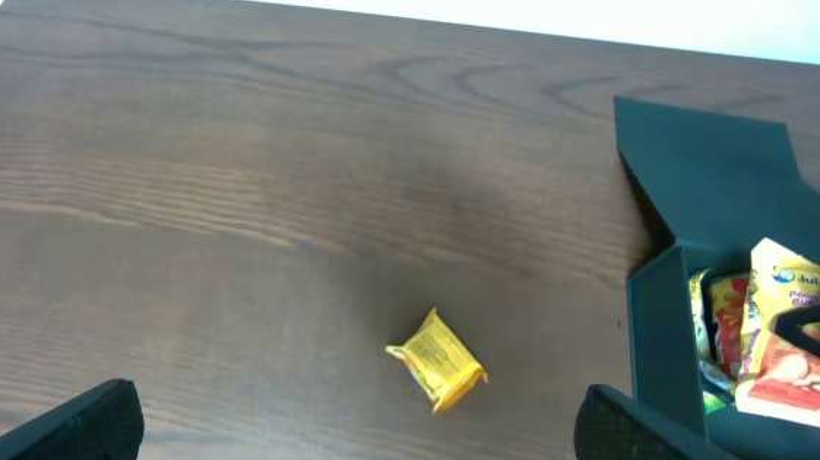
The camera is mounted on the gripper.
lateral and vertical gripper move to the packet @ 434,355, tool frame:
Right 6.7 cm / down 19.3 cm
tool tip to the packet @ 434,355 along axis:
24.5 cm
